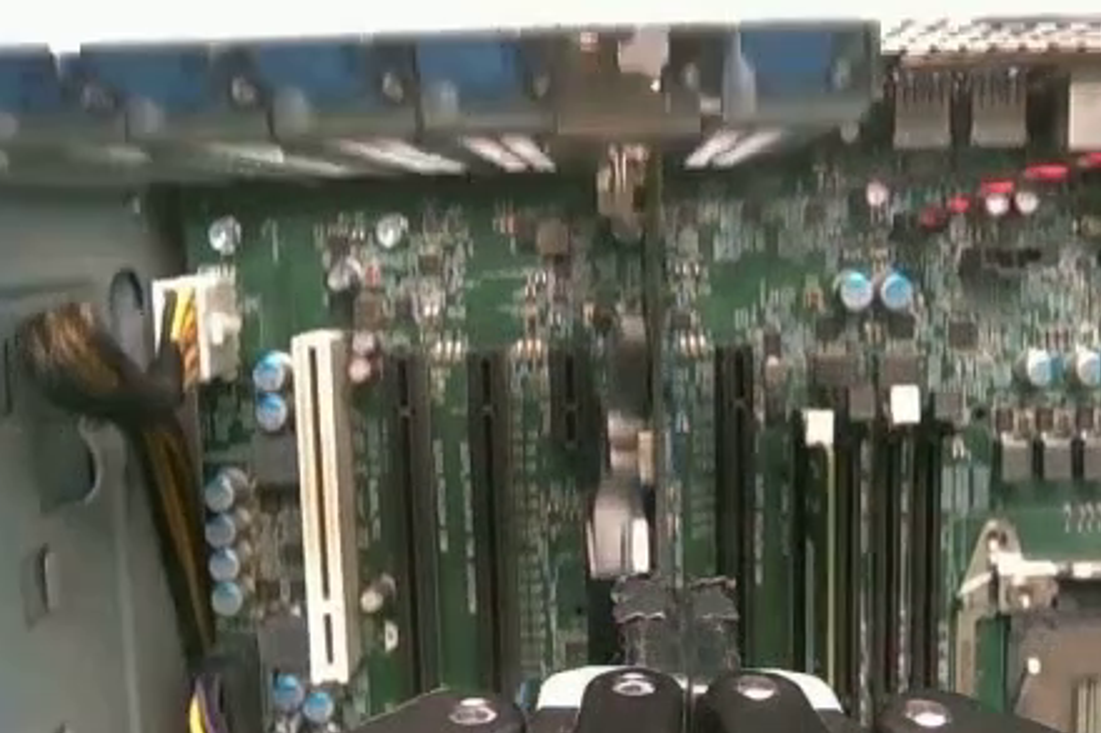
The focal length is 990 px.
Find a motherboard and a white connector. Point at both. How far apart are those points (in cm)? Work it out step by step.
Motherboard: pixel (967, 401), depth ≈ 24.9 cm
White connector: pixel (211, 288), depth ≈ 23.1 cm
Difference across the image ≈ 18.6 cm
Depth difference = 24.9 - 23.1 = 1.8 cm
Straight-line distance = √(difference across the image² + depth difference²) = √(18.6² + 1.8²) = 18.7 cm
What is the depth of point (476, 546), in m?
0.252
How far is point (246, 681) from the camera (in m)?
0.246
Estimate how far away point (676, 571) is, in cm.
25.3
